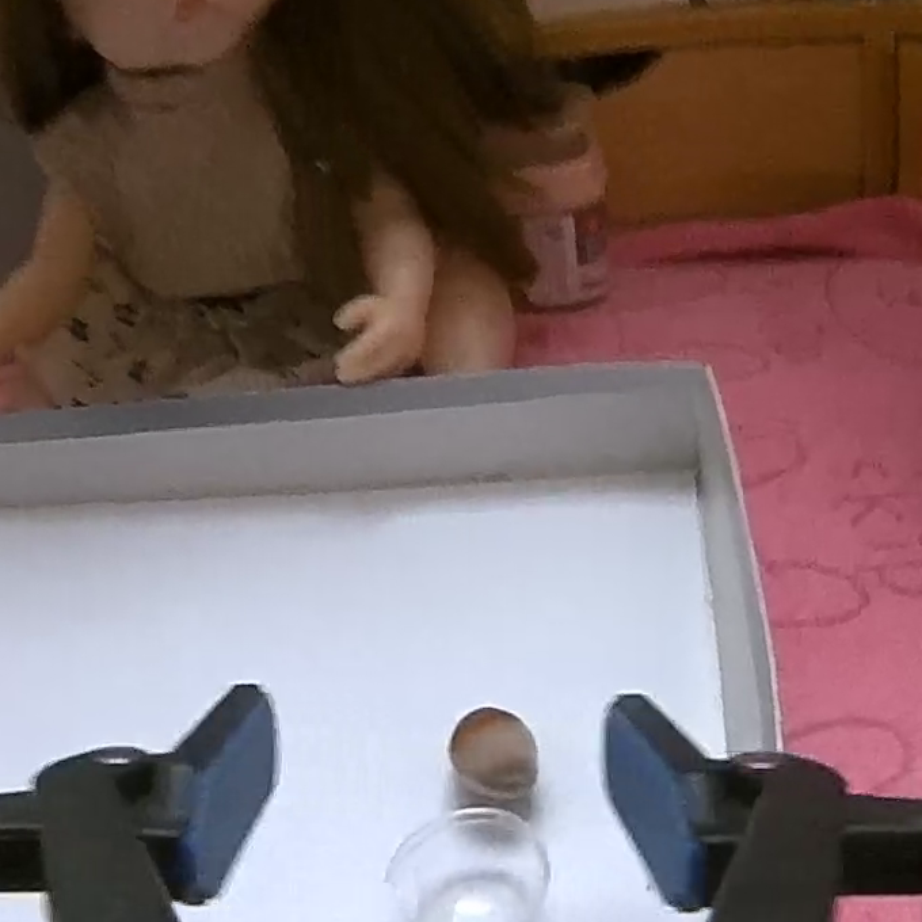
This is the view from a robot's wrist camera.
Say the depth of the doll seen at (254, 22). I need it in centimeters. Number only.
28.3
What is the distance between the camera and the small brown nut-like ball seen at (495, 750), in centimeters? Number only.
20.0
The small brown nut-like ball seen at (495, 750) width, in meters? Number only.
0.018
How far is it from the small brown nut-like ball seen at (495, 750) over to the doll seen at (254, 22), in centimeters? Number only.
22.1
